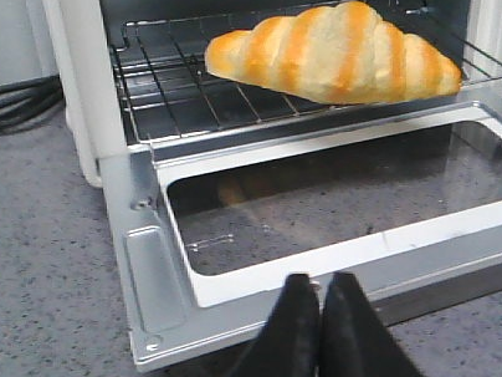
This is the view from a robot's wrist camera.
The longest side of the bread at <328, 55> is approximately 14.2cm.
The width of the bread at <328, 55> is 5.9cm.
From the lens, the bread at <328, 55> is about 34.8cm away.
